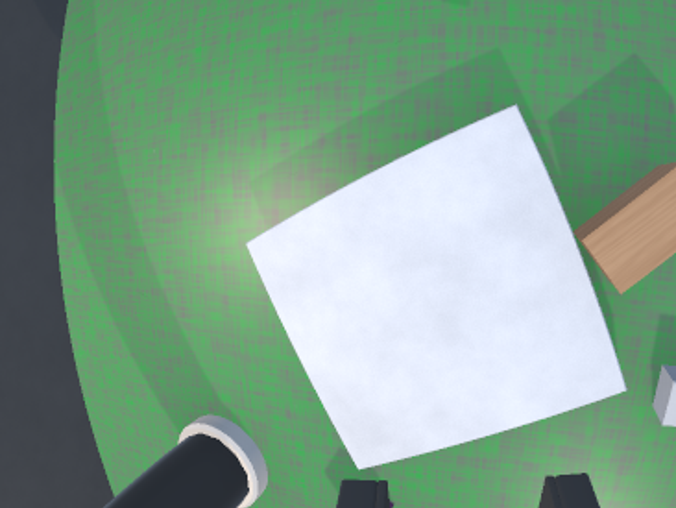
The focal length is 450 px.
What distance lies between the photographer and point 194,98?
0.335 meters

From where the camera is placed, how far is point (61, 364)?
21.10 inches

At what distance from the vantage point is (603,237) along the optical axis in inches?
7.36

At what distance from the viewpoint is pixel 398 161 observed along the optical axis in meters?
0.243

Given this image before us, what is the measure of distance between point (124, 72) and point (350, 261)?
0.946 feet

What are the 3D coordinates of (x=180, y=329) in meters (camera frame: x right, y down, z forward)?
(-0.138, 0.061, 0.373)

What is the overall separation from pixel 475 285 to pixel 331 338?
9.5 centimetres

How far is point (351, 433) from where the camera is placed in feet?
0.918

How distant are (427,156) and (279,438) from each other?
0.249 meters

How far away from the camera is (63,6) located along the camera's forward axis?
483 millimetres

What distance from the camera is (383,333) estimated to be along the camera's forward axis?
0.260 m

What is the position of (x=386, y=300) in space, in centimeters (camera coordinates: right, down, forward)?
(2.8, 2.6, 25.7)

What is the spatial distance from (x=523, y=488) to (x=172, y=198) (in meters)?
0.349

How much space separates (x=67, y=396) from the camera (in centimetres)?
53.9
